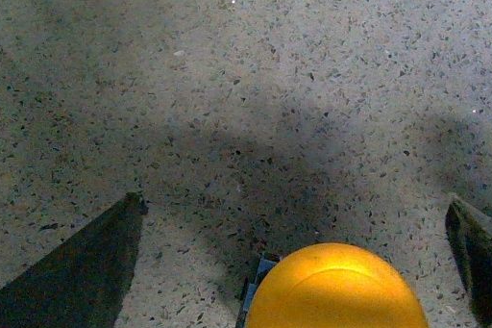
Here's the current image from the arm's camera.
How far laterally do the gripper fingers have to travel to be aligned with the yellow button @ (336, 301)?
right 0.7 cm

What depth does the camera see the yellow button @ (336, 301) at?
approximately 7.5 cm

